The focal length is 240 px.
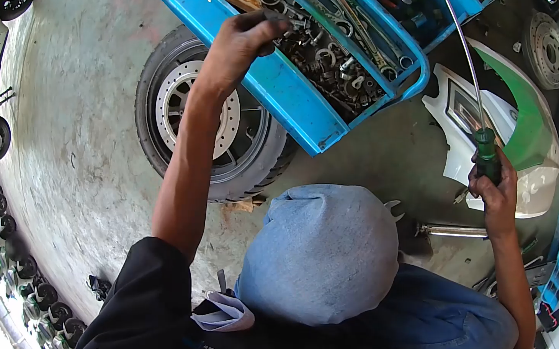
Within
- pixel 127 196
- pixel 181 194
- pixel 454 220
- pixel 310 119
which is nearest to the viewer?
pixel 181 194

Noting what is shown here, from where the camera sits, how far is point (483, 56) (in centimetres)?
29.8

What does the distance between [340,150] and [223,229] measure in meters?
0.399

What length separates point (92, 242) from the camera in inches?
37.33

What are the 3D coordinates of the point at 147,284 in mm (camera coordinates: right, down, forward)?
(-154, 128, 221)

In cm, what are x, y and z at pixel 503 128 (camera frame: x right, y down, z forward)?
(42.8, -8.2, 29.3)

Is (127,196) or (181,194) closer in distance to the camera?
(181,194)

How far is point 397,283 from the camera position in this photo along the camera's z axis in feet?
1.309

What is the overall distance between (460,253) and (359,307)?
608mm

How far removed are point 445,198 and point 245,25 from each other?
59.0 centimetres

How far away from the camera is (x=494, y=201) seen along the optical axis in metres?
0.192

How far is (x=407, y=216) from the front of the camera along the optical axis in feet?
1.715

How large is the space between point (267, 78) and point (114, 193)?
76.1 cm

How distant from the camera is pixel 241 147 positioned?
0.537 m

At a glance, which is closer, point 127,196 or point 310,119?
point 310,119

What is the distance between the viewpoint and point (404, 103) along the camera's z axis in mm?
453

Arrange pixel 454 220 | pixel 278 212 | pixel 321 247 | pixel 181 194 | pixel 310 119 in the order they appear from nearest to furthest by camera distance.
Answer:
pixel 321 247 < pixel 278 212 < pixel 181 194 < pixel 310 119 < pixel 454 220

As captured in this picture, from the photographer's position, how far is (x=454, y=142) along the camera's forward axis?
419 mm

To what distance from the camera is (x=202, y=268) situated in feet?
2.466

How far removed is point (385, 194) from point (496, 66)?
1.338 feet

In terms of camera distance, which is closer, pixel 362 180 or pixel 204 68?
pixel 204 68

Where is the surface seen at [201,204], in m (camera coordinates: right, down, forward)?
(-0.114, 0.044, 0.329)

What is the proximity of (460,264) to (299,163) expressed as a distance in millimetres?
601
